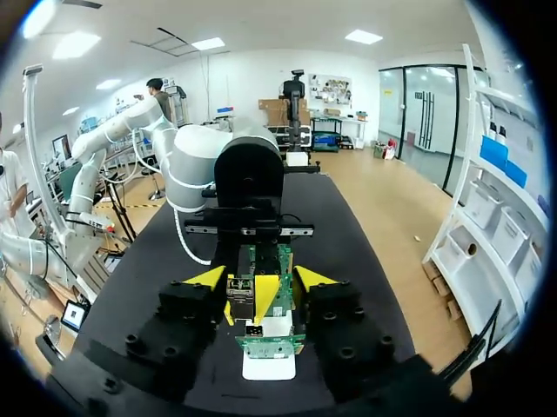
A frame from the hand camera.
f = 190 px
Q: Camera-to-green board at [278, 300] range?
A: 0.22 m
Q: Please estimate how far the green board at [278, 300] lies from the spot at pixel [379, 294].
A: 0.22 m
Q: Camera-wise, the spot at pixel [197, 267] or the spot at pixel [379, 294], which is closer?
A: the spot at pixel [379, 294]
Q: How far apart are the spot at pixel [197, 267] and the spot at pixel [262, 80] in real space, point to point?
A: 3.95 m
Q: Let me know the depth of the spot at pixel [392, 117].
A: 3.22 m
